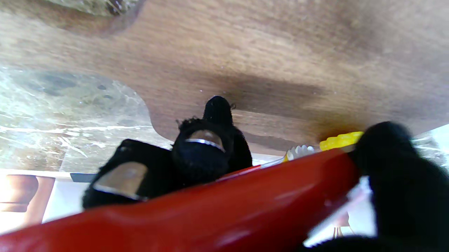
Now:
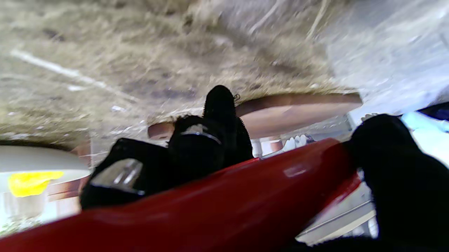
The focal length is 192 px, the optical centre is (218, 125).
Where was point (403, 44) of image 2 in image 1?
out of view
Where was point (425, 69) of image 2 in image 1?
out of view
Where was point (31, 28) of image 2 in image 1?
out of view
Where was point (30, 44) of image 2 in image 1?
out of view
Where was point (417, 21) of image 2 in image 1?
out of view
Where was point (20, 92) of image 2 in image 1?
out of view
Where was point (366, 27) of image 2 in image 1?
out of view
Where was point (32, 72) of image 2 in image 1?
out of view
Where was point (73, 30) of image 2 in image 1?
out of view
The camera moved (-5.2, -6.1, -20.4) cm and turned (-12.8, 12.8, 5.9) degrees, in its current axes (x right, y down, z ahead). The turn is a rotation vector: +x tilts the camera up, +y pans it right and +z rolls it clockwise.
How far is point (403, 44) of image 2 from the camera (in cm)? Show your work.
In image 1: out of view, so can't triangulate
Depth by eye ≈ 16.3 cm
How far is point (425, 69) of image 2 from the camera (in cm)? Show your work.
In image 1: out of view, so can't triangulate
Depth by eye ≈ 23.8 cm
